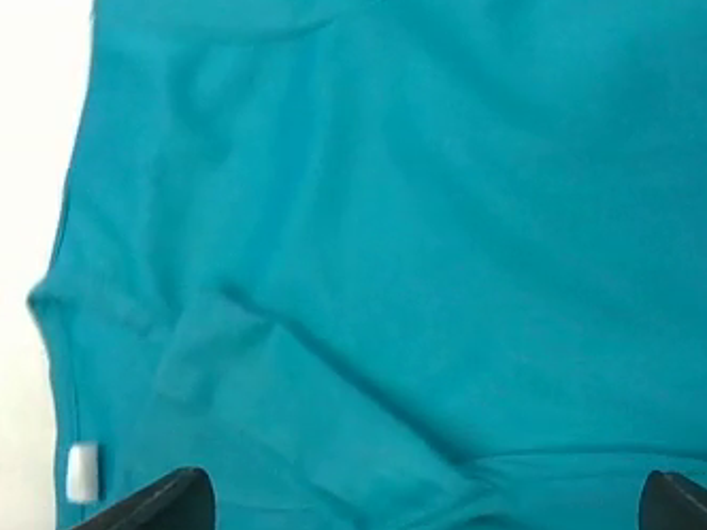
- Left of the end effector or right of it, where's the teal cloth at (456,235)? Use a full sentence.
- Measured against the claw, the teal cloth at (456,235) lies right.
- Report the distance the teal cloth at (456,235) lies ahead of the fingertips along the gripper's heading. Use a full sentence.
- The fingertips would come level with the teal cloth at (456,235) after a forward move of 16.4 cm.
